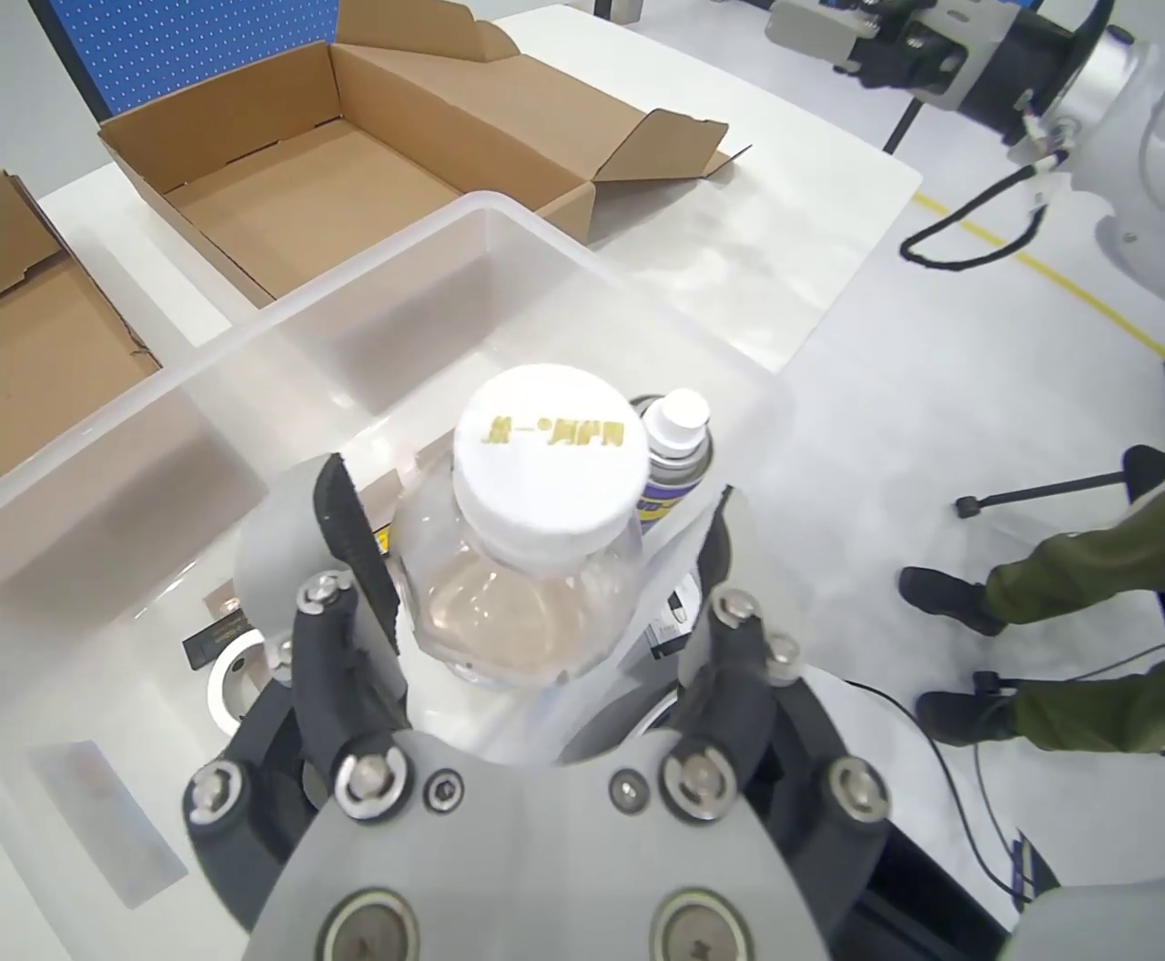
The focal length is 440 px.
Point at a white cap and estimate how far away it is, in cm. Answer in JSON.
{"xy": [677, 419], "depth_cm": 15.3}
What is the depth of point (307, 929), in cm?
4.5
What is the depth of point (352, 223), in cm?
35.2
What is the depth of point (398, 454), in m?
0.264
